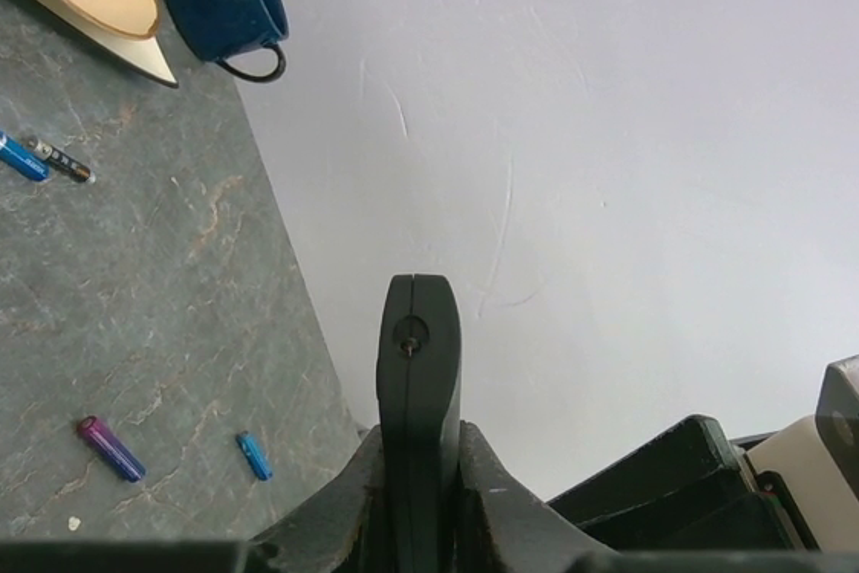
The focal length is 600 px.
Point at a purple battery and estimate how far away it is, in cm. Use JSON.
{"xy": [94, 430], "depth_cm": 29.7}
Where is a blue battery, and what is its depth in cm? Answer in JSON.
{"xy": [252, 453], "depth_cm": 45.6}
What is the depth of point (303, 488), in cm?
54.3
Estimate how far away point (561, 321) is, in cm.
75.3
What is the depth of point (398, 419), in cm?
9.3
